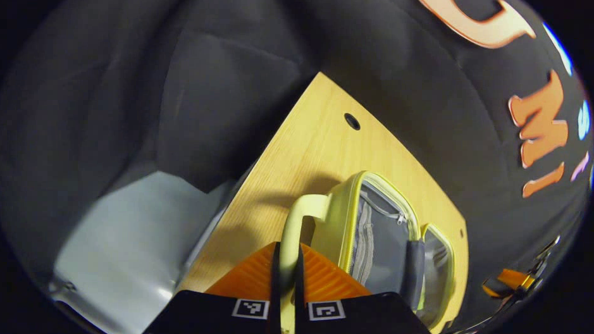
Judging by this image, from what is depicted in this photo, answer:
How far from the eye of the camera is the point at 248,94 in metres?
0.555

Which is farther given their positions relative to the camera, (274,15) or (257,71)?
(257,71)

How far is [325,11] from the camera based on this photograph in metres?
0.331

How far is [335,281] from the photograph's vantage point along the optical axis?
91mm

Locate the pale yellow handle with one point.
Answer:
[295,225]

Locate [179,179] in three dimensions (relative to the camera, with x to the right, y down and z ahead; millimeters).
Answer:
(-567, 73, 859)

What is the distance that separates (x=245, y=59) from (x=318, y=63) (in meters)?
0.201

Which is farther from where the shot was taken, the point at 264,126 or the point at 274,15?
the point at 264,126

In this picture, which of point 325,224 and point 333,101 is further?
point 333,101

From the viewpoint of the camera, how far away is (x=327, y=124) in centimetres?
40.3

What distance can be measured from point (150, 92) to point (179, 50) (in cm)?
16.9

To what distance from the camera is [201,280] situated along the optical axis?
0.142 metres

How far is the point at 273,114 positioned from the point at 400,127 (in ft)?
1.354

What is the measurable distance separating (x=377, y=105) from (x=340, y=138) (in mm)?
254

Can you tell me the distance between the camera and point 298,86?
54.7cm

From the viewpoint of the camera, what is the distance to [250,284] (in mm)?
85

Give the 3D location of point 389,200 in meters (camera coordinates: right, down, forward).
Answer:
(0.141, 0.058, 0.281)

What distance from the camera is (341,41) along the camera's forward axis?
0.400 m
